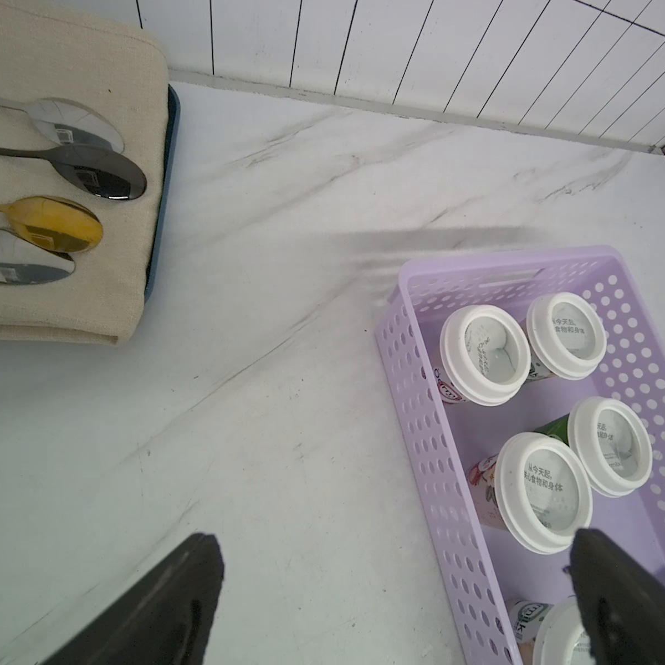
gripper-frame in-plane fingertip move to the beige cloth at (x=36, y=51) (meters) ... 0.253 left / 0.137 up
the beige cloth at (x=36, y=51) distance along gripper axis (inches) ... 10.6
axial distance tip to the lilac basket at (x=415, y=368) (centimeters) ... 16.5
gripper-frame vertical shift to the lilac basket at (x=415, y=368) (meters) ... 0.053 down
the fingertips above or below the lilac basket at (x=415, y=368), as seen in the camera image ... below
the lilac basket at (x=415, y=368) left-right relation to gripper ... right
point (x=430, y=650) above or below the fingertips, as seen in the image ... below
